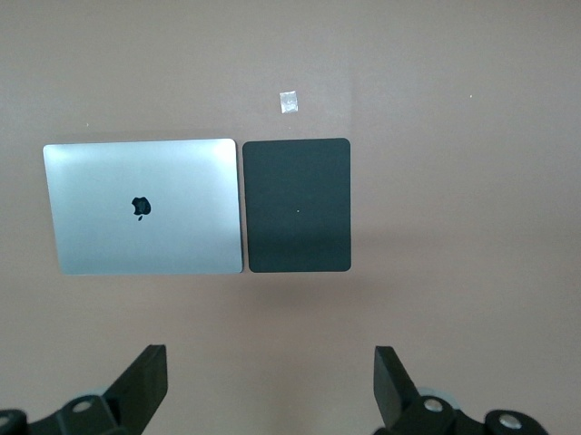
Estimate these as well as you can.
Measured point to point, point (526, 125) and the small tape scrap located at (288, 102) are 13.7 inches apart.
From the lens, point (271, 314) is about 22.8 inches away.
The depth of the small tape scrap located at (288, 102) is 20.4 inches.
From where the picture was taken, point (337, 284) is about 22.2 inches away.
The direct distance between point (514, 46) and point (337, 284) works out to 16.8 inches.
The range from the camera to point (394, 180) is 20.9 inches.
